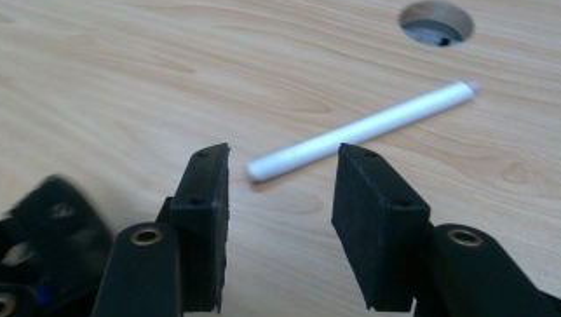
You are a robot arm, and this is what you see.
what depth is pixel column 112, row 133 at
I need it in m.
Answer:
That's 0.233 metres.
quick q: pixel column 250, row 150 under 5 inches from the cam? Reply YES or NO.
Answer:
NO
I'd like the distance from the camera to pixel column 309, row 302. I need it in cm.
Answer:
Looks like 17.9 centimetres.
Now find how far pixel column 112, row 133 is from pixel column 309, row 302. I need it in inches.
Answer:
I'd say 6.2 inches.
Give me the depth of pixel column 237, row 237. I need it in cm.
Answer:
Estimated at 19.6 centimetres.
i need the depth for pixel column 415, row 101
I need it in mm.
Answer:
About 227 millimetres.
